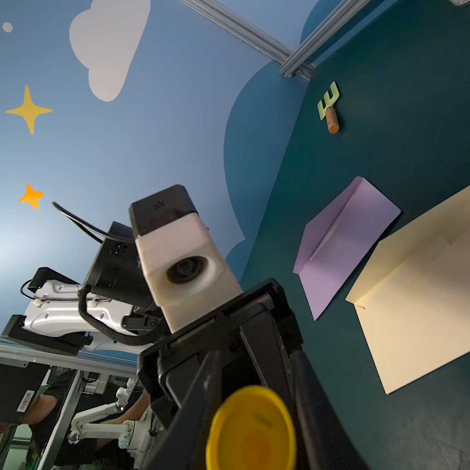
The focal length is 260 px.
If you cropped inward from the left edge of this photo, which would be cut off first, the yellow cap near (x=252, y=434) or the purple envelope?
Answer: the yellow cap
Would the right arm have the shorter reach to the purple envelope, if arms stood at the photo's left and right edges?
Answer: yes
